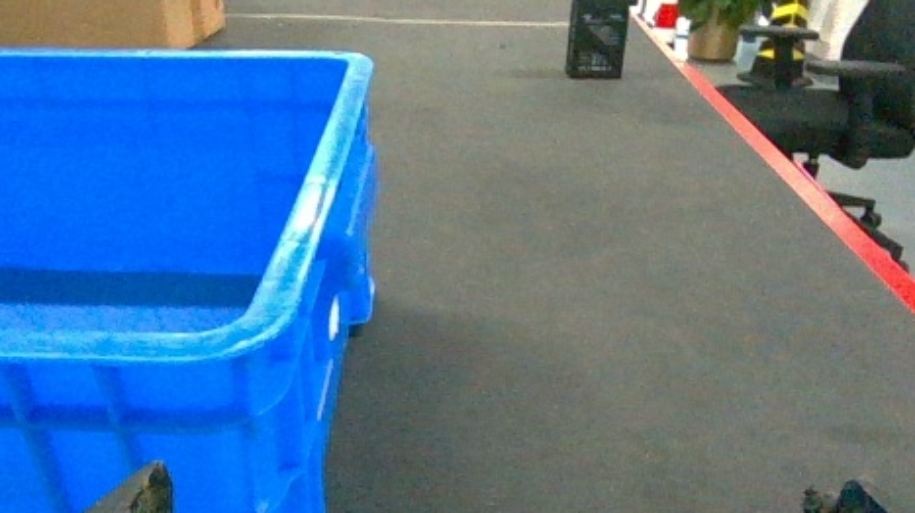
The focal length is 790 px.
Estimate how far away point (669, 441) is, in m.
0.430
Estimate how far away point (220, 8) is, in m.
1.373
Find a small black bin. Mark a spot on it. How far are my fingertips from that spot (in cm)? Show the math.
Where the fingertips would meet: pixel (485, 487), depth ~ 10.1 cm
Small black bin: pixel (600, 26), depth ~ 107.4 cm
Ahead = object depth - fingertip depth = 107.4 - 10.1 = 97.3 cm
Right of the fingertips ~ 24.4 cm
Down from the fingertips ~ -41.1 cm
Distance = sqrt(ahead**2 + right**2 + down**2) = sqrt(97.3**2 + 24.4**2 + (-41.1)**2) = 108.4 cm
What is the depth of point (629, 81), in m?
1.076
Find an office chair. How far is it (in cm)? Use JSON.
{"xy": [894, 59], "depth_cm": 211.7}
